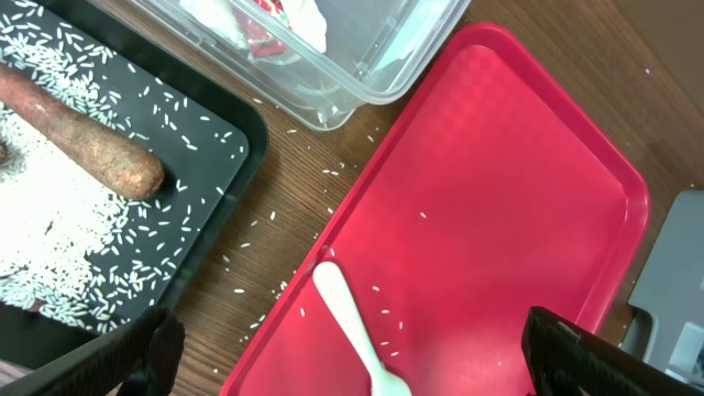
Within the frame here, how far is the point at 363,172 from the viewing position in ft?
0.946

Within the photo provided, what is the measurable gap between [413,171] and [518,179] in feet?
0.377

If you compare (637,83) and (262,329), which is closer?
(262,329)

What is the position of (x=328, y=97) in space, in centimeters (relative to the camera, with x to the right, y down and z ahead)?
(-1.9, -7.8, 27.2)

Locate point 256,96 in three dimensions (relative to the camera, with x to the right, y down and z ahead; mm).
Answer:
(-70, -76, 262)

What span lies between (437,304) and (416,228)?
0.071 metres

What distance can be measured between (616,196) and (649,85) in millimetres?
139

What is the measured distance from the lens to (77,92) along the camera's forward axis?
226mm

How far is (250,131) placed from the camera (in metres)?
0.252

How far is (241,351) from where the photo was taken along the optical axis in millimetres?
262

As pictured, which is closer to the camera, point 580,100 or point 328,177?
point 328,177

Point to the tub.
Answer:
(384, 61)

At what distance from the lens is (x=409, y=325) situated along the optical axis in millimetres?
305

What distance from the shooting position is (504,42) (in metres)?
0.324

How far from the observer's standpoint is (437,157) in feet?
1.029

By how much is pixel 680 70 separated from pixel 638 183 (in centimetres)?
16.4

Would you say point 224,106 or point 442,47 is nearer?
point 224,106

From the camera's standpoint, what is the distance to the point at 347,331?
285 mm

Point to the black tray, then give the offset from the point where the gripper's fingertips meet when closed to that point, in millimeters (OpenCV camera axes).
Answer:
(248,125), offset (-72, -85, 155)
